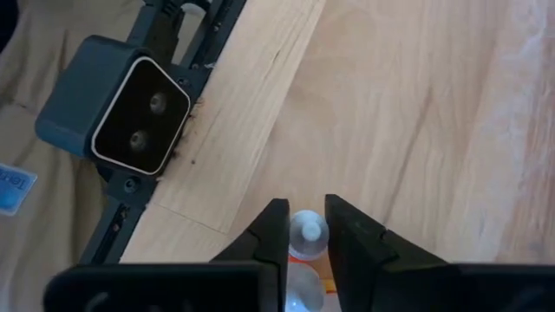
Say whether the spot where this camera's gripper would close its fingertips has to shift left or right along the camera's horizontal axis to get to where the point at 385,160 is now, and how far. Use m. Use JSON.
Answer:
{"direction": "right", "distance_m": 0.042}

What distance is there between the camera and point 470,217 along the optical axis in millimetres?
128

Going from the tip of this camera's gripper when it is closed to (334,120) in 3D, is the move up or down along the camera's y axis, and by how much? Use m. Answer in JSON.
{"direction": "up", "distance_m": 0.037}

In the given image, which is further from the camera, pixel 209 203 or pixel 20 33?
pixel 20 33

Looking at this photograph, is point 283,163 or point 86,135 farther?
point 283,163

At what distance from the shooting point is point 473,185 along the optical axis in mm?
131

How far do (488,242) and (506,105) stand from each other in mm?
68

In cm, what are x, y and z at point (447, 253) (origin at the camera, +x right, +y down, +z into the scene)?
(7.6, 4.4, 12.5)

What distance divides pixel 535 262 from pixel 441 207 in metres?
0.044

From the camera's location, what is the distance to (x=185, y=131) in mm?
149

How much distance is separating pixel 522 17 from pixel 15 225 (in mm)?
558

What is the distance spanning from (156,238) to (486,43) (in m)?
0.198

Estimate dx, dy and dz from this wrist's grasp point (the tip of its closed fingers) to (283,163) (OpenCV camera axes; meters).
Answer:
(-0.008, -0.015, 0.032)

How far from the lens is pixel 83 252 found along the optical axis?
0.140 meters

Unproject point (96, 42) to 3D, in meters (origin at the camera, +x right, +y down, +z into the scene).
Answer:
(-0.068, -0.043, 0.103)

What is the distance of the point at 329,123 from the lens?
0.144m

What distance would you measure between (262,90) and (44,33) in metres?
0.440

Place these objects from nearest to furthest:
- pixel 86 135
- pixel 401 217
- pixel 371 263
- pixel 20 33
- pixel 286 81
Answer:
pixel 371 263, pixel 86 135, pixel 401 217, pixel 286 81, pixel 20 33

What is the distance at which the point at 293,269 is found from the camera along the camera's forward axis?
0.372ft

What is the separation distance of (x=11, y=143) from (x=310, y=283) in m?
0.488

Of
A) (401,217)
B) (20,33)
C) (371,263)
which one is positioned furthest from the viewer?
(20,33)

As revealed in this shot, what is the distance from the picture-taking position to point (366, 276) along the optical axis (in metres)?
0.064

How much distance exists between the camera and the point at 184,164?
0.145 m

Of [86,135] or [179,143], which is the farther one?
[179,143]

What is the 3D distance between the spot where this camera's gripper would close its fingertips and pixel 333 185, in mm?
32

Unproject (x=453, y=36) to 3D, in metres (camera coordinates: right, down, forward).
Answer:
(0.094, -0.065, 0.149)

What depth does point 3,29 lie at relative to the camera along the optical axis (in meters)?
0.406
